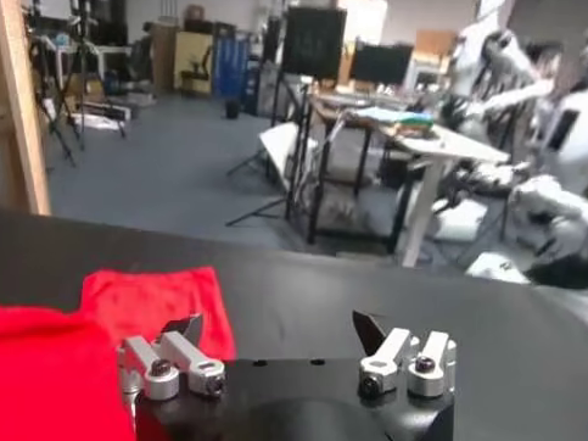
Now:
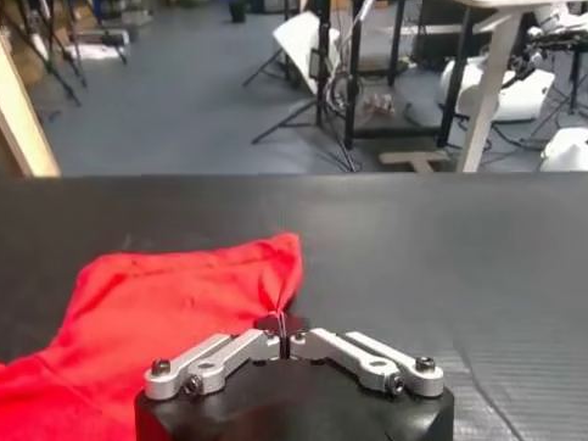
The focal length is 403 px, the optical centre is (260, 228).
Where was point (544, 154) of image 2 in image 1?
[468, 271]
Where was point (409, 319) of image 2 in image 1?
[288, 324]
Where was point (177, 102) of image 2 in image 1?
[164, 179]
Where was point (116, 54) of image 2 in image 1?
[116, 127]
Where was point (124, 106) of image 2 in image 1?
[115, 174]
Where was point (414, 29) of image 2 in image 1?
[380, 152]
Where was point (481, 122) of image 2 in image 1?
[415, 235]
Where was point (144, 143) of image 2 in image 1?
[128, 209]
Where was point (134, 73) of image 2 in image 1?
[131, 147]
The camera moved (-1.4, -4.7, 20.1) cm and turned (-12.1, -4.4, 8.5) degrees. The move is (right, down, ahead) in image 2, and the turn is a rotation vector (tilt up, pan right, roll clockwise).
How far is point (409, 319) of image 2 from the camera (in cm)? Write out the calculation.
Same point in image 1: (288, 324)
Lens distortion: small
Corrected for the turn = (288, 324) rotated by (12.1, 4.4, -8.5) degrees = (326, 231)
Disparity in y = 231 - 319 = -88 px
Pixels from centre = 231 - 228 = 3 px
Depth = (focal length · move down - pixels from centre · move ahead) / disparity = (403 · (-4.7) - 3 · 20.1) / (-88) = (-1894.1 - 60.3) / (-88) = -1954.4 / (-88) = 22.2 cm
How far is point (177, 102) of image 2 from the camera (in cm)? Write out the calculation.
Same point in image 1: (164, 179)
Lens distortion: small
Corrected for the turn = (164, 179) rotated by (12.1, 4.4, -8.5) degrees = (180, 104)
Disparity in x = 180 - 177 = 3 px, too small to triangulate
Estimated depth ≈ 288.0 cm
